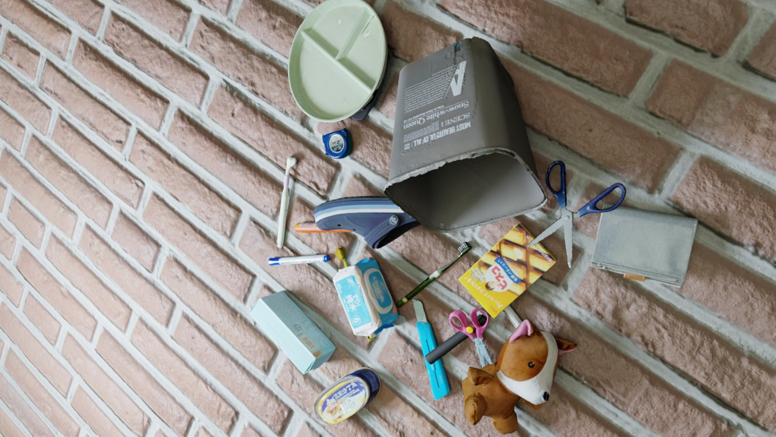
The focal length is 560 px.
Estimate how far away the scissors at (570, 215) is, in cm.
85.8
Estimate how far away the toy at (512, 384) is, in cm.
89.2
